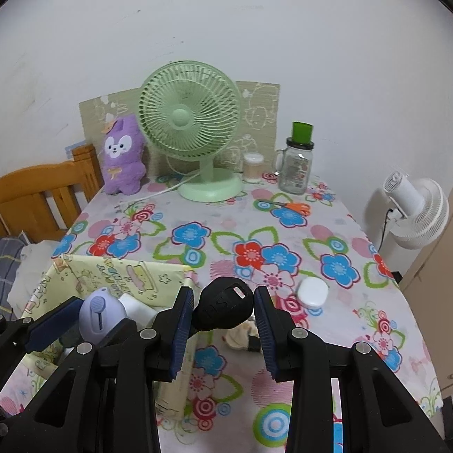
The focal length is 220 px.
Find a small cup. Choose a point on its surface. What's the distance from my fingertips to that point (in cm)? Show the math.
Where the fingertips would meet: at (224, 297), depth ≈ 12.9 cm
Small cup: at (253, 167), depth ≈ 56.2 cm
Ahead = object depth − fingertip depth = 56.2 − 12.9 = 43.3 cm
Right of the fingertips ≈ 8.2 cm
Down from the fingertips ≈ -23.2 cm
Straight-line distance = √(ahead² + right² + down²) = √(43.3² + 8.2² + (-23.2)²) = 49.8 cm
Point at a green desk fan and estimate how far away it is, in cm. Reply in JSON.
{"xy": [189, 122], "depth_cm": 35.0}
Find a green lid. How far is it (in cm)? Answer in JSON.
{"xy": [302, 133], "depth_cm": 44.5}
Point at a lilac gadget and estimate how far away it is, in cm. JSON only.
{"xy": [99, 313], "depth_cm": 12.0}
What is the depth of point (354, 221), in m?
0.458
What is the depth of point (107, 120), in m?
0.506
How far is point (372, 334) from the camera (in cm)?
24.1
